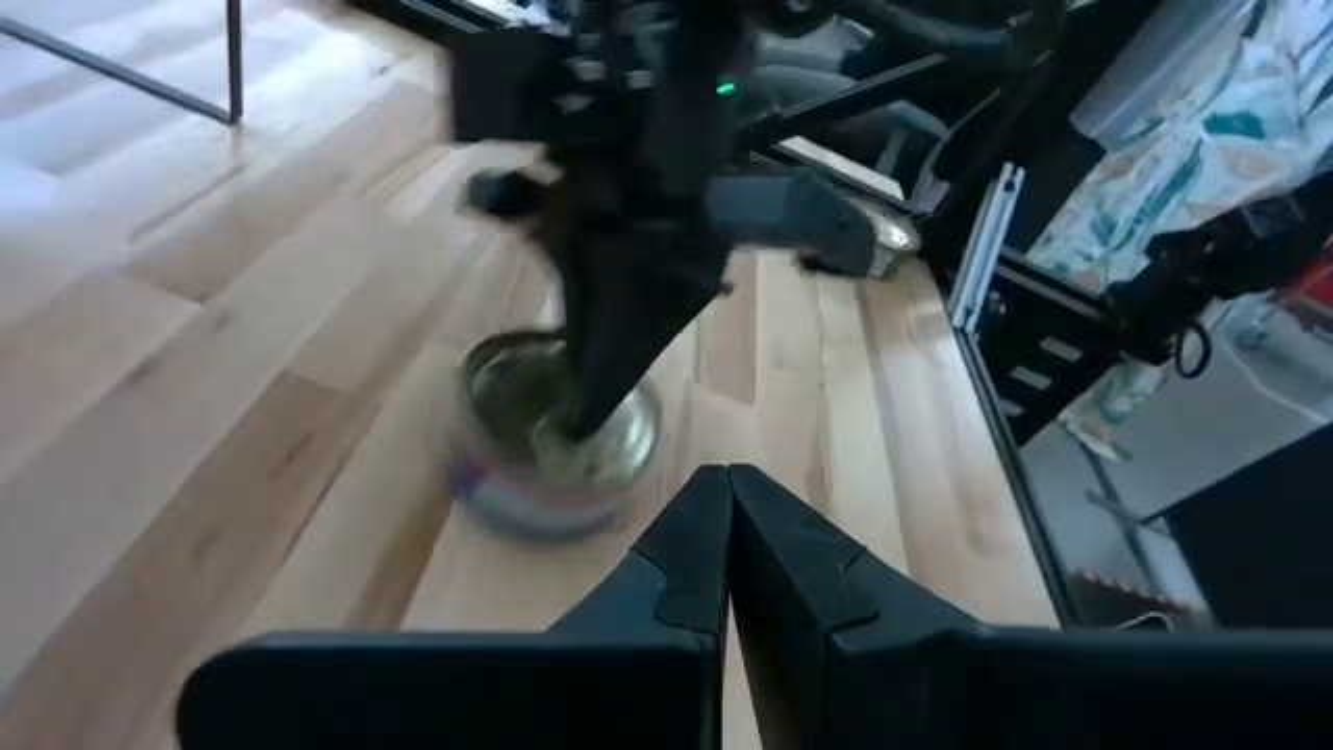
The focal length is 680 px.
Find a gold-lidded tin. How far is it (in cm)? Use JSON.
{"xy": [544, 482], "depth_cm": 25.4}
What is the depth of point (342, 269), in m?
0.34
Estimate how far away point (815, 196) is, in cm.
19.2
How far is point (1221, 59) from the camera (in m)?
2.52
